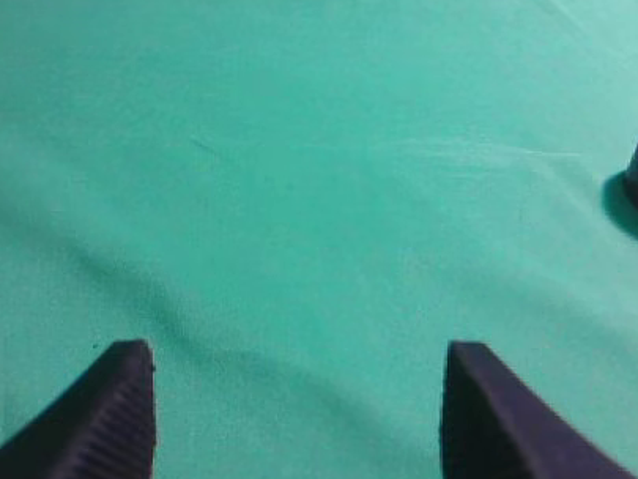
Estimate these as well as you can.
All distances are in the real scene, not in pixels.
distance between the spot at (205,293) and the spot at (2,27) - 20.8 centimetres.
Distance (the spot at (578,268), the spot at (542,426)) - 20.9 centimetres.
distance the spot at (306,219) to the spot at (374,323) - 5.5 centimetres.
